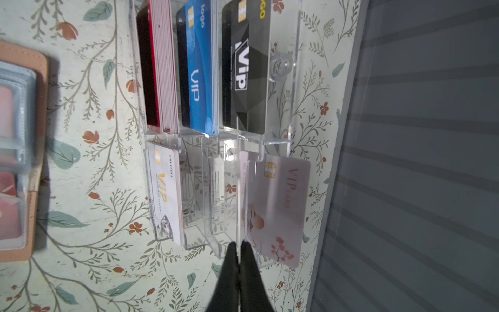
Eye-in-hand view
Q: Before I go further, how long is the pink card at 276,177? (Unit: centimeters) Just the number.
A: 8.6
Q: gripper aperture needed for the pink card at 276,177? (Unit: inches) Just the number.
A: 1.9
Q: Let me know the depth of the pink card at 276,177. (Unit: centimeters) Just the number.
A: 13.7
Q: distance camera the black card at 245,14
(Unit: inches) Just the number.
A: 4.6
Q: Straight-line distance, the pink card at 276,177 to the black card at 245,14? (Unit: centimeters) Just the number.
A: 10.9
